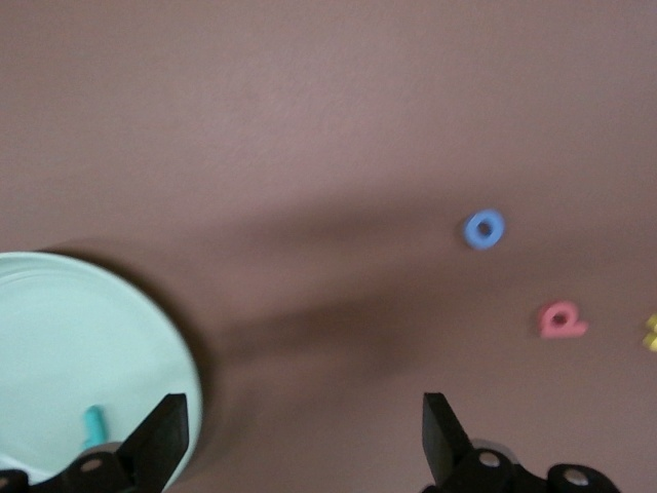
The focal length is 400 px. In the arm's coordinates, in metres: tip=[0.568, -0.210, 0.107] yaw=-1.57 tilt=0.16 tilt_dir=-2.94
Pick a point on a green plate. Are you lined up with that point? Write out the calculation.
Green plate: pixel (62, 328)
Where the gripper would land: (311, 301)
Gap right in the picture ≈ -0.168 m
Gap up in the picture ≈ -0.012 m
Picture right, in the arm's axes = (cos(yaw), sin(yaw)) = (cos(-1.57), sin(-1.57)) = (0.001, -1.000)
Picture up, in the arm's axes = (-sin(yaw), cos(yaw)) = (1.000, 0.001)
Move = gap right × picture right + gap up × picture up = -0.168 × (0.001, -1.000) + (-0.012) × (1.000, 0.001) = (-0.012, 0.168) m
New position = tip + move = (0.568, -0.210) + (-0.012, 0.168) = (0.556, -0.042) m
Distance to move = √((-0.012)² + 0.168²) = 0.168 m
Lined up (within 0.02 m)? 0.168 ≥ 0.02, so no
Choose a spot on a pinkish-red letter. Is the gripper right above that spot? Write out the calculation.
Pinkish-red letter: pixel (562, 321)
Where the gripper would land: (311, 301)
Gap right in the picture ≈ 0.179 m
Gap up in the picture ≈ -0.020 m
Picture right, in the arm's axes = (cos(yaw), sin(yaw)) = (cos(-1.57), sin(-1.57)) = (0.001, -1.000)
Picture up, in the arm's axes = (-sin(yaw), cos(yaw)) = (1.000, 0.001)
Move = gap right × picture right + gap up × picture up = 0.179 × (0.001, -1.000) + (-0.020) × (1.000, 0.001) = (-0.020, -0.179) m
New position = tip + move = (0.568, -0.210) + (-0.020, -0.179) = (0.548, -0.389) m
Distance to move = √((-0.020)² + (-0.179)²) = 0.180 m
Lined up (within 0.02 m)? 0.180 ≥ 0.02, so no
